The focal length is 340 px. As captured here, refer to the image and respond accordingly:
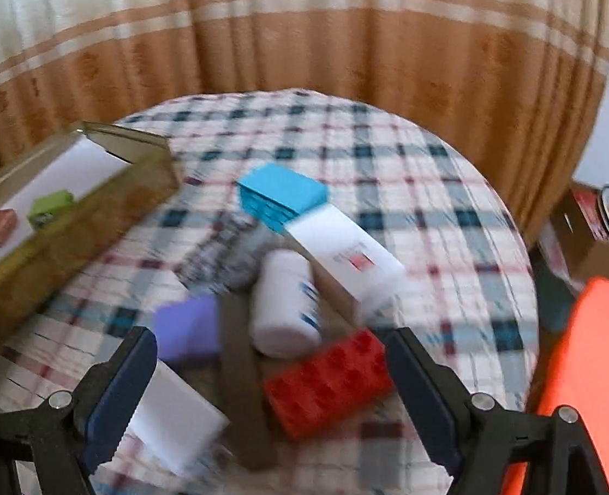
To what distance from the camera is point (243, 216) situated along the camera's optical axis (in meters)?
0.229

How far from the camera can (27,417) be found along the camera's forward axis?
0.175 ft

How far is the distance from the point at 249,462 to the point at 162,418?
0.048 m

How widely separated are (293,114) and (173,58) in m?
0.411

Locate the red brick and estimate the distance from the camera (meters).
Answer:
(329, 382), 0.149 meters

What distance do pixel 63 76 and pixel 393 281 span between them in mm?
926

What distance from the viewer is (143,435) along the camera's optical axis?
12.6cm

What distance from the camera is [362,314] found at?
18.8cm

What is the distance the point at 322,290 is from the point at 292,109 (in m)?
0.291

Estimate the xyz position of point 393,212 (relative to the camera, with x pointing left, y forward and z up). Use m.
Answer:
(-0.072, 0.264, 0.028)

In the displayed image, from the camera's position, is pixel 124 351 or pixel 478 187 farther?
pixel 478 187

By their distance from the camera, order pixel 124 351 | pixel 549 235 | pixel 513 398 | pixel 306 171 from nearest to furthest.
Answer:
pixel 124 351 → pixel 513 398 → pixel 306 171 → pixel 549 235

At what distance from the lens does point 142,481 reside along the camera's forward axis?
4.72 inches

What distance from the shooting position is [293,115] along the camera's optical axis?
398 millimetres

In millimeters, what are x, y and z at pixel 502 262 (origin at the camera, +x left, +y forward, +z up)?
(-145, 214, -11)

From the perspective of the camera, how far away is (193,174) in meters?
0.319

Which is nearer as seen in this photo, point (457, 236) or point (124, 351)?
point (124, 351)

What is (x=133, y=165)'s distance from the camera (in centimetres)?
24.1
